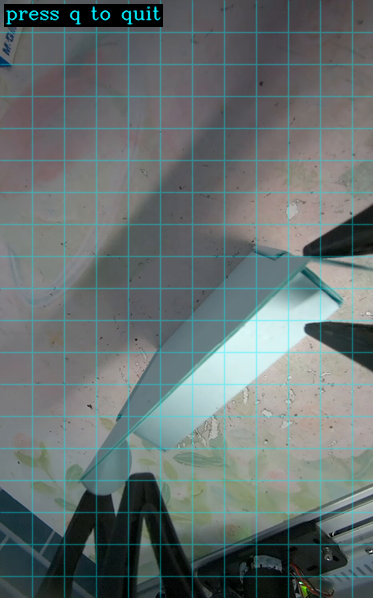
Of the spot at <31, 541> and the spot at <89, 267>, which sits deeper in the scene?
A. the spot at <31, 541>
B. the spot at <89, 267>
A.
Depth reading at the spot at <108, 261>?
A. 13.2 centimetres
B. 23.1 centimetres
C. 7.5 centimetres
B.
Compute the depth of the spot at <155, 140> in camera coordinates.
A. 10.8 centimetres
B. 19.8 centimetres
B.
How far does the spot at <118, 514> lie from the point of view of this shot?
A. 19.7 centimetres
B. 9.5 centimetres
B.
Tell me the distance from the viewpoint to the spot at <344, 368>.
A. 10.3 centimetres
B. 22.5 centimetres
B.
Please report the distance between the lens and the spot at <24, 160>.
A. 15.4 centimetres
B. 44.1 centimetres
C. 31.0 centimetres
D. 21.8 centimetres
D.
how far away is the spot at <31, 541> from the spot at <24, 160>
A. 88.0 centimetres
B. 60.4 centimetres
B.
